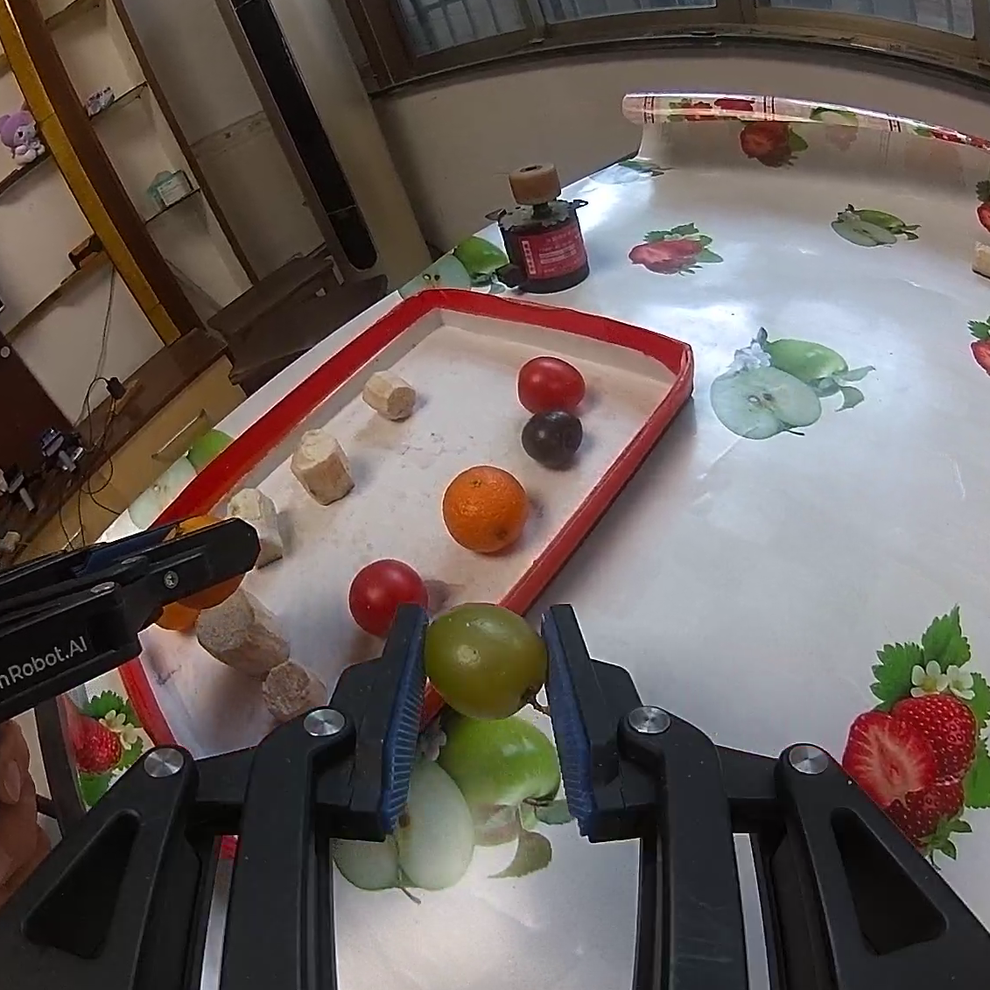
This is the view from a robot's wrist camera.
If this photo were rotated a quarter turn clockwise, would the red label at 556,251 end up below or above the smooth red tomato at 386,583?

below

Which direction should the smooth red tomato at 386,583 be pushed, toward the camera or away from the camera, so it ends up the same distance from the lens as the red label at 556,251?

away from the camera

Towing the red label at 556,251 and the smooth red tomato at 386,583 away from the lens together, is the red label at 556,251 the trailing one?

no

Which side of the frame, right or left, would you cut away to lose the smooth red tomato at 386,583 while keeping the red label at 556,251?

left

